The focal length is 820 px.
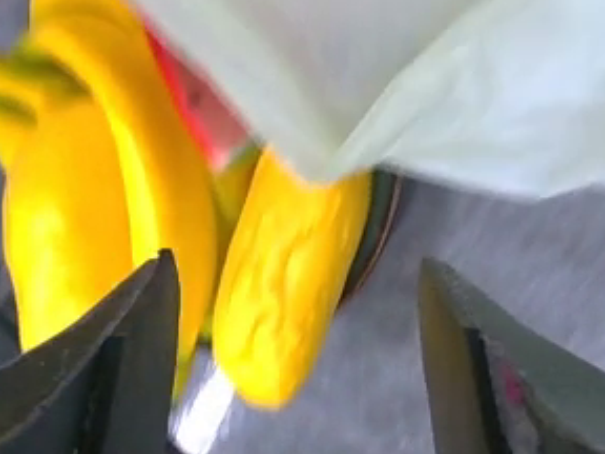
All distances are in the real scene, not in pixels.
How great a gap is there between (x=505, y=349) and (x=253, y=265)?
222 millimetres

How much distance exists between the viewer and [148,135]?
31.1cm

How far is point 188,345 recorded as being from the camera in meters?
0.330

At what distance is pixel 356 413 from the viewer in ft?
1.290

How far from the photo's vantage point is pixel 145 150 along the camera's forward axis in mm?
310

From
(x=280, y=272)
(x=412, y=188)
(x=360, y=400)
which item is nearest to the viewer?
(x=280, y=272)

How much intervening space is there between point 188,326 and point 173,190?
5.4cm

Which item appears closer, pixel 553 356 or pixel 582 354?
pixel 553 356

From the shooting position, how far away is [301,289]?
1.024ft

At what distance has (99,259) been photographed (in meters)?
0.322

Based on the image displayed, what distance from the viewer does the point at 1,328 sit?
507mm

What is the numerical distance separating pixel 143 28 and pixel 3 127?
9.1 centimetres

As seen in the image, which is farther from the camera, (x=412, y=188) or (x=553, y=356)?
(x=412, y=188)

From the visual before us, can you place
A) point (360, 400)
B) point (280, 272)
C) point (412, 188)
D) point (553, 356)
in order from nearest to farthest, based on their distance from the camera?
point (553, 356), point (280, 272), point (412, 188), point (360, 400)

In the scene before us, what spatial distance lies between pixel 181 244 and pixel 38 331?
7.3 centimetres

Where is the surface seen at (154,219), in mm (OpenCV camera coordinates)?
(-56, -3, 313)

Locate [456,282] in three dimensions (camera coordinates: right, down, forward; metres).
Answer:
(0.024, 0.009, 0.130)

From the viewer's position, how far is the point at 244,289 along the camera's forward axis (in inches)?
12.60

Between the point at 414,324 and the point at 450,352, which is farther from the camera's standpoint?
the point at 414,324

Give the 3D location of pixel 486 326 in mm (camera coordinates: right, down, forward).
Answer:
(24, 13, 109)

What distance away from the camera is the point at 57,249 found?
323mm

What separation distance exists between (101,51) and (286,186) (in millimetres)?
89

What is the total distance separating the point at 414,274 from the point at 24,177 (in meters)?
0.169
